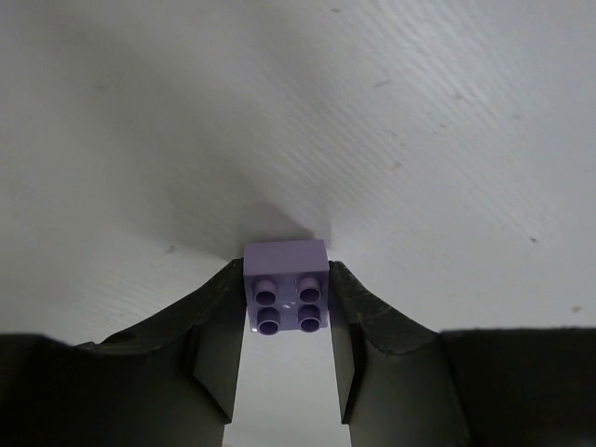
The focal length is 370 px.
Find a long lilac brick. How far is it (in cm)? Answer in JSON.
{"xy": [286, 274], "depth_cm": 13.2}
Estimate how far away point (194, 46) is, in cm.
10.7
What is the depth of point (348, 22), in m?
0.109
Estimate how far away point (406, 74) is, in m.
0.120
